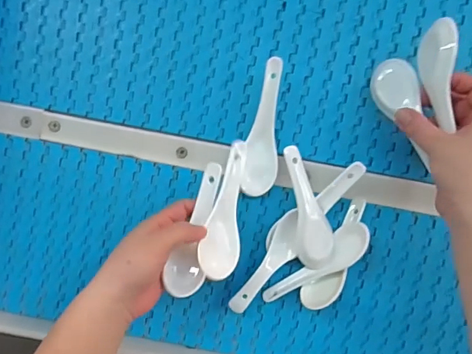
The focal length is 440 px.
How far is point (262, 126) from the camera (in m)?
0.412
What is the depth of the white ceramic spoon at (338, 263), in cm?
44.9
